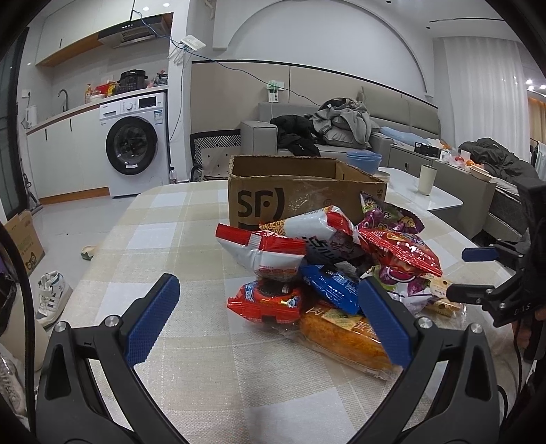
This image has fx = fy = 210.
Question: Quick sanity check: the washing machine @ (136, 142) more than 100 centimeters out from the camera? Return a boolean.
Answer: True

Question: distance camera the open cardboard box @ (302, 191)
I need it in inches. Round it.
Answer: About 12 inches

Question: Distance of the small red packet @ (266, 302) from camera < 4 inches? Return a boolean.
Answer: False

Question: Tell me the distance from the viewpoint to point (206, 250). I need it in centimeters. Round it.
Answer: About 40 centimeters

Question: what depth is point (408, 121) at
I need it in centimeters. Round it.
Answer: About 311 centimeters

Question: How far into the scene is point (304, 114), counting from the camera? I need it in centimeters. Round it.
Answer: About 271 centimeters

